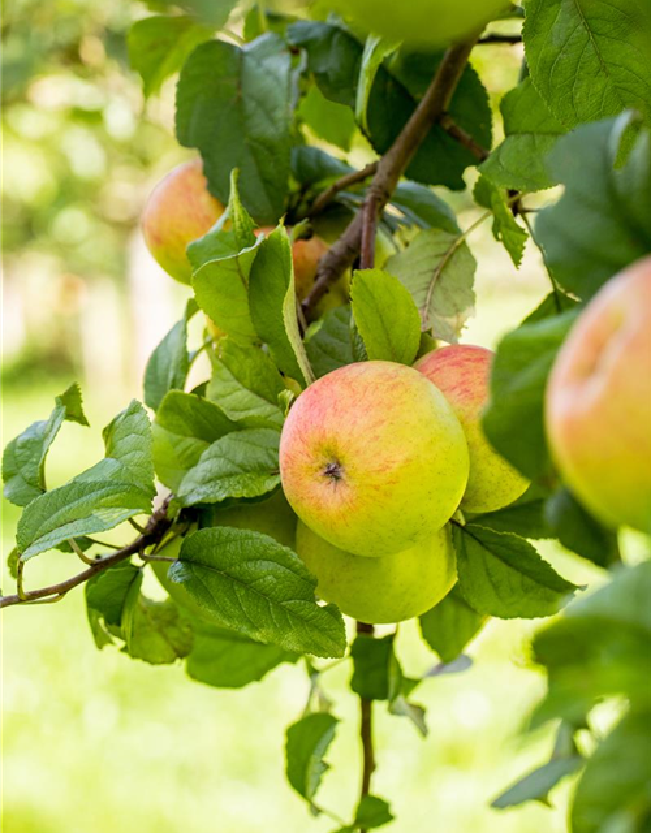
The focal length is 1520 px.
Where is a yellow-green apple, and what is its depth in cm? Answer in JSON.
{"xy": [374, 458], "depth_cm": 52.0}
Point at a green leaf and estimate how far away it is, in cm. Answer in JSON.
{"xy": [240, 120], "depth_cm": 72.0}
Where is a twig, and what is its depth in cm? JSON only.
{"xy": [392, 168], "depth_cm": 66.7}
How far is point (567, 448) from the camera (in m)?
0.375
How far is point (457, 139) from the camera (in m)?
0.688
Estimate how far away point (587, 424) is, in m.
0.373
